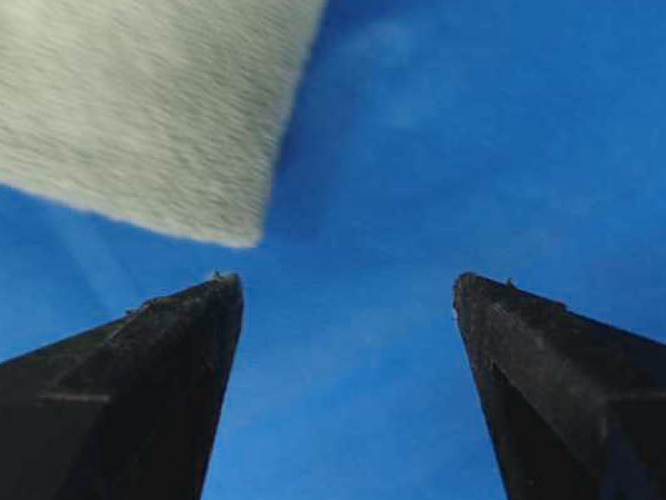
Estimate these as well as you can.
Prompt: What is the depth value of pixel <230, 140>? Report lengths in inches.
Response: 9.4

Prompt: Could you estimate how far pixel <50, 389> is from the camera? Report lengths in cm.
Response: 9.0

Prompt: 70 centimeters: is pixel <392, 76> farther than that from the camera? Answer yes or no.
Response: no

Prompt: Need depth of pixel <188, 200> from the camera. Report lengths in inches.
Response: 9.4

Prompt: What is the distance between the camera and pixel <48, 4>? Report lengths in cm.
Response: 23.4

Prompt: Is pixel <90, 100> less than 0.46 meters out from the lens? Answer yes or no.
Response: yes

